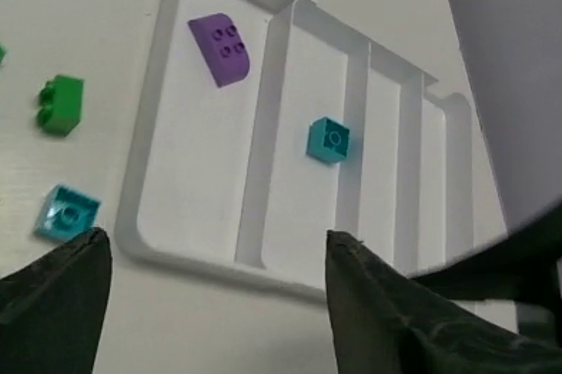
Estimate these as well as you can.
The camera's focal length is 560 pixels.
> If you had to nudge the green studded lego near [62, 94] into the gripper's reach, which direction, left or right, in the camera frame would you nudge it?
right
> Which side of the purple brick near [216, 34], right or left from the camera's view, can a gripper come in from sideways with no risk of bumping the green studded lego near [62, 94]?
right
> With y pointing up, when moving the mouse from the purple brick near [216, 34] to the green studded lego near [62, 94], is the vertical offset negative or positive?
negative
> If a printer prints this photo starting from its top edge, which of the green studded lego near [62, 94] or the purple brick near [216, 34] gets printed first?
the purple brick
